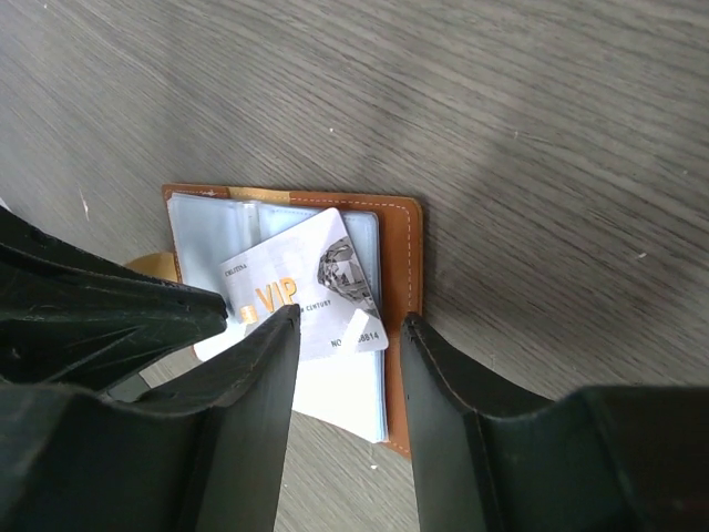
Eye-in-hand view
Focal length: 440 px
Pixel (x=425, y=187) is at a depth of 14.1cm.
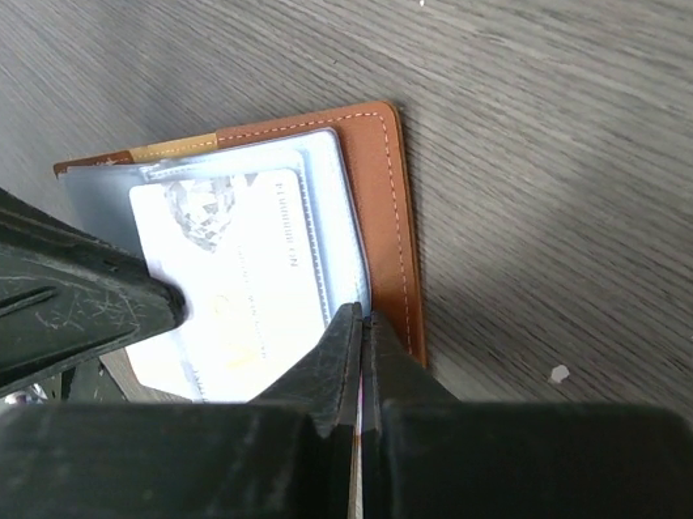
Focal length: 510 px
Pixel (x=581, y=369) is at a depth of 11.4cm.
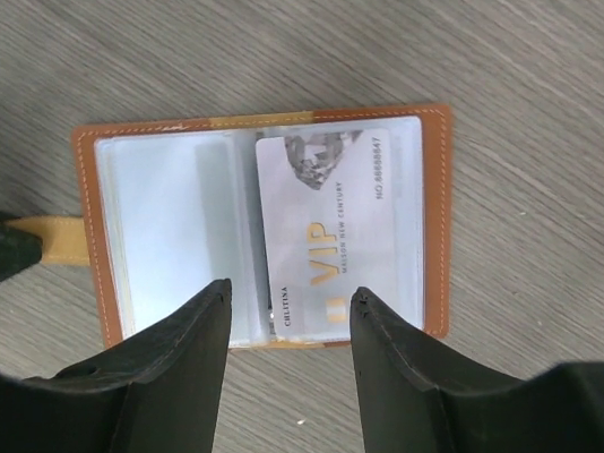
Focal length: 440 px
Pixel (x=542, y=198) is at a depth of 19.5cm.
